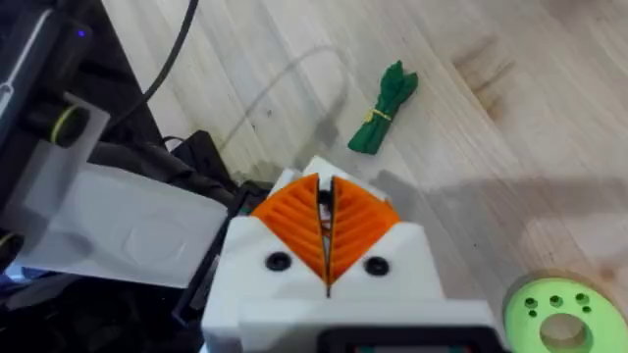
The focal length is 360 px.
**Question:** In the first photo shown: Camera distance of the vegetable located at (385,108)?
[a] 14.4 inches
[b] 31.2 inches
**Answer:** a

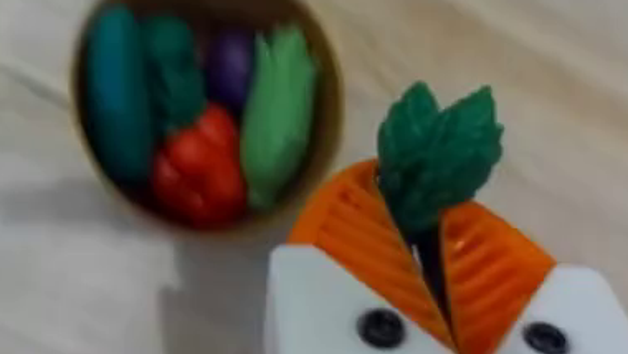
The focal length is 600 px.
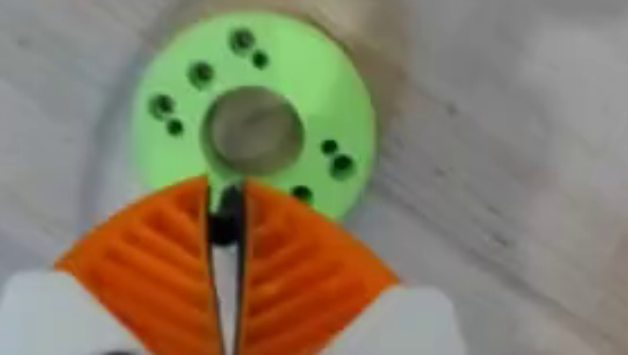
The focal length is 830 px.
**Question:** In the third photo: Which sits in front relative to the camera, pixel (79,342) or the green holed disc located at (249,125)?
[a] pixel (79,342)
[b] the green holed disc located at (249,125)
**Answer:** a

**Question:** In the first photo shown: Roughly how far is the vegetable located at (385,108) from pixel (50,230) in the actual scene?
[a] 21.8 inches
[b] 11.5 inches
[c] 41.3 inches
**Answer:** b

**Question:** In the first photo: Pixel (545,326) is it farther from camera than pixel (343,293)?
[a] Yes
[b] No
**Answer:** a

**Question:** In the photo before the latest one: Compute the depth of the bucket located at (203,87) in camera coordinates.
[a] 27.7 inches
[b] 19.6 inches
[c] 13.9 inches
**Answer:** c

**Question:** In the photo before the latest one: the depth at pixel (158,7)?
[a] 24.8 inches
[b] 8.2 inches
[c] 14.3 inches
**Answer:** c

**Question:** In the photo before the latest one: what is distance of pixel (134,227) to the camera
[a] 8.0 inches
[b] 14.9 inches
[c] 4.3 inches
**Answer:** b

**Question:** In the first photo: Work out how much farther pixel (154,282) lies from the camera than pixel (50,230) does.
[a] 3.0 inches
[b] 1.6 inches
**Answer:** b

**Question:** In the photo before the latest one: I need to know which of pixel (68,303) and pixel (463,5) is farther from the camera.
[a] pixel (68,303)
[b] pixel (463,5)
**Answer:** b

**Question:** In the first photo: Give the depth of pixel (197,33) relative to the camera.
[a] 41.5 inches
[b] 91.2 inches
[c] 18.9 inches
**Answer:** c

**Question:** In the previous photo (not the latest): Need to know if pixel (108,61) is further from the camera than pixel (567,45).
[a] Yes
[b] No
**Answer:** b

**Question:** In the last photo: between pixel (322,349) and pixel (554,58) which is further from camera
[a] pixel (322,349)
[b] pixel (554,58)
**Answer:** b

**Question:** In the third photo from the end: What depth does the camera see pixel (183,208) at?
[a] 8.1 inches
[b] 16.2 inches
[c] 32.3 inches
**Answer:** a

